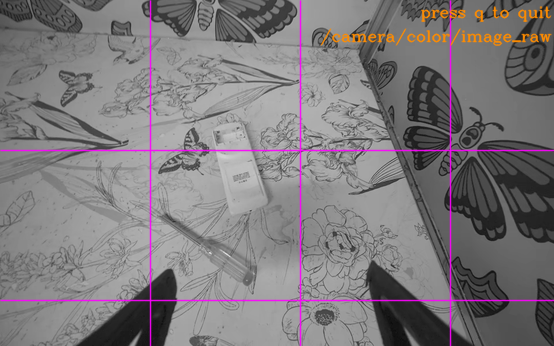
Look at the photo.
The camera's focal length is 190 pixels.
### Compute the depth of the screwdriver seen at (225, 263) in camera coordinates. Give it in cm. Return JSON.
{"value_cm": 23.2}

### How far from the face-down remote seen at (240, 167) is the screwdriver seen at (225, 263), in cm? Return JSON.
{"value_cm": 12.4}

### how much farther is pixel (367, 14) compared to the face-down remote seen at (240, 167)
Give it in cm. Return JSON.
{"value_cm": 17.1}

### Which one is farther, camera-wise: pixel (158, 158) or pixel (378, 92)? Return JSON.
{"value": "pixel (378, 92)"}

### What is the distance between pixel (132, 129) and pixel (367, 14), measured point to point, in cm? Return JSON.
{"value_cm": 55.8}

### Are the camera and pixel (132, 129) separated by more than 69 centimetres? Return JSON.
{"value": false}

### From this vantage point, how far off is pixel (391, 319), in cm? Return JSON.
{"value_cm": 8.1}

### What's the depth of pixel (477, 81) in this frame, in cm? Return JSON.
{"value_cm": 27.6}

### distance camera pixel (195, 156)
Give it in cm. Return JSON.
{"value_cm": 31.4}

